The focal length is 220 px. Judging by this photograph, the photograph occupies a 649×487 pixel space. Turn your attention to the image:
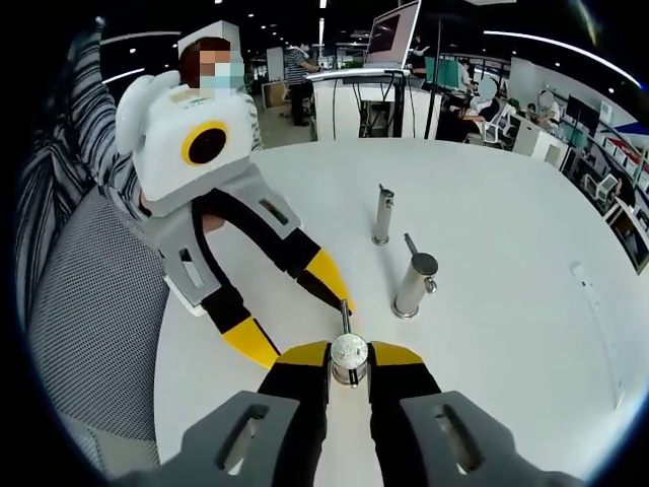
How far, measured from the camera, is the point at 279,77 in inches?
131.09

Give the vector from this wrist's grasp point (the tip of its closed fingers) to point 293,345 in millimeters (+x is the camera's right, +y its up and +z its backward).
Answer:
(-40, -17, -36)

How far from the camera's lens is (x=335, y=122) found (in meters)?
1.776

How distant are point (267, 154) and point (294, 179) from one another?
14.9cm

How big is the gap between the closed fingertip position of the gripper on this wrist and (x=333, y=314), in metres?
0.056

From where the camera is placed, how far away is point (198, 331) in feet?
0.542

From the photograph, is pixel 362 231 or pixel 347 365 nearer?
pixel 347 365

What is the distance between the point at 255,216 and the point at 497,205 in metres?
0.362

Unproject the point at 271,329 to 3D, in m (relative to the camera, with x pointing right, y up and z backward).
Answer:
(-0.057, -0.070, -0.171)

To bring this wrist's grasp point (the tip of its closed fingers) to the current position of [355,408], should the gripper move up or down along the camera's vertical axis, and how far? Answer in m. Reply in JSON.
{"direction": "down", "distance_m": 0.055}

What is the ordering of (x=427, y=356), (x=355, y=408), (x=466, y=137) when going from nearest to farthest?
(x=355, y=408), (x=427, y=356), (x=466, y=137)

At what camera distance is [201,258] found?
4.11 inches

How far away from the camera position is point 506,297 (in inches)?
6.90

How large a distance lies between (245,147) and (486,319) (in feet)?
0.796

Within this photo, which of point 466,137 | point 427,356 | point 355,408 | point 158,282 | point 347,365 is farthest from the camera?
point 466,137

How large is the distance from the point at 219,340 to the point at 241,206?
123 mm

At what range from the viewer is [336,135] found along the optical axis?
1873 millimetres

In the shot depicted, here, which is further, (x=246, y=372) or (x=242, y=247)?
(x=242, y=247)

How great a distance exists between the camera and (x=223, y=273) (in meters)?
0.109

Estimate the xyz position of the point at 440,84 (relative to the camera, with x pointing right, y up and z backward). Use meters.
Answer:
(0.793, 1.264, -1.146)

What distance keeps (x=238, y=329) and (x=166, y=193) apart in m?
0.083

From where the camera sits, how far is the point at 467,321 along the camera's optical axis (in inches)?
6.51

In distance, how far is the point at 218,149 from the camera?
3.57 inches

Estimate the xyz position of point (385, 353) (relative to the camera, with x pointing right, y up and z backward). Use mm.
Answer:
(24, -51, -94)

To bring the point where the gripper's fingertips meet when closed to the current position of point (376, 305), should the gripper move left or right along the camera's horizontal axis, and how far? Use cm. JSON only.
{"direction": "right", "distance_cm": 3.1}

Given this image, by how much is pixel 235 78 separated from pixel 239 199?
4320mm

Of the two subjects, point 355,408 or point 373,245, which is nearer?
point 355,408
